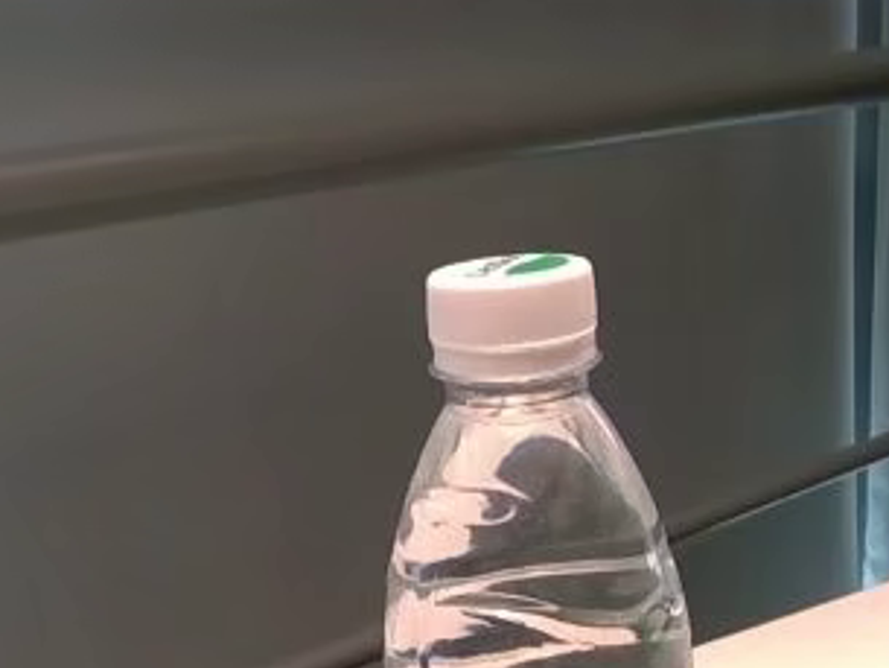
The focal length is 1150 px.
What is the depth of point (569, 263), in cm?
21.1
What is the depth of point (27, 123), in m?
0.809
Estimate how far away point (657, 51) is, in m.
1.074
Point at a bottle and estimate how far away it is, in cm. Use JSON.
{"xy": [540, 634], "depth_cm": 21.0}
